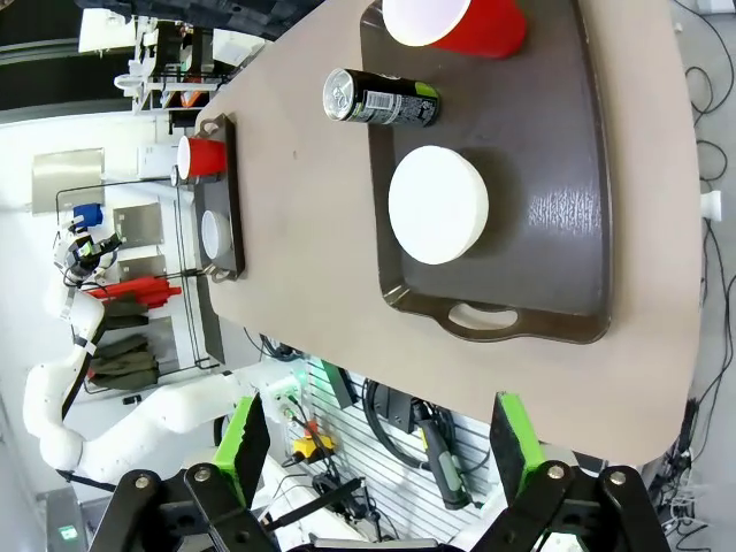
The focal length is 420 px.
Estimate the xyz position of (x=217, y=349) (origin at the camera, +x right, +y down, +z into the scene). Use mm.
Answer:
(-1589, 674, 4167)

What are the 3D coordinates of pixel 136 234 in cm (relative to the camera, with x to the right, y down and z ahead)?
(-240.6, -52.7, 383.8)

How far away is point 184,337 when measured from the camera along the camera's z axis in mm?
4207

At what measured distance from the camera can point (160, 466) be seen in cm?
401.3

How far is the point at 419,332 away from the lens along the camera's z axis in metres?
0.517

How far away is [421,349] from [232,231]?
1.828 ft

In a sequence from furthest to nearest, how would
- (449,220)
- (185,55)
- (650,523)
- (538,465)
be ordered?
(185,55), (449,220), (538,465), (650,523)

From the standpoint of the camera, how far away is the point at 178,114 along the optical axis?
3342 millimetres

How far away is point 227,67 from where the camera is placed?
278.1 centimetres

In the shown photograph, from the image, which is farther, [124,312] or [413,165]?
[124,312]

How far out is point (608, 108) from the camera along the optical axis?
0.287 m

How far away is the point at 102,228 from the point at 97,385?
5.219 ft

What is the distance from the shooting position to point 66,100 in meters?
3.110

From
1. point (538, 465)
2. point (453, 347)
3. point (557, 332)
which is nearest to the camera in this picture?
point (538, 465)

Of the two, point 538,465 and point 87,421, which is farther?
point 87,421

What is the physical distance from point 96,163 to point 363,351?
4.127 metres

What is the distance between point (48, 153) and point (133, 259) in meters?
1.467

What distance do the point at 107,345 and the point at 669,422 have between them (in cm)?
452.0

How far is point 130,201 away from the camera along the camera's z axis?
147.20 inches

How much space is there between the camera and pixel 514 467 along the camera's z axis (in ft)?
0.357

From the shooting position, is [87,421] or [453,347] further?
[87,421]

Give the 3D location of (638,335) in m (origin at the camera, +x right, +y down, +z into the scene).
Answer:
(0.229, 0.043, 0.302)

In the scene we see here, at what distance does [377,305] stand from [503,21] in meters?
0.392
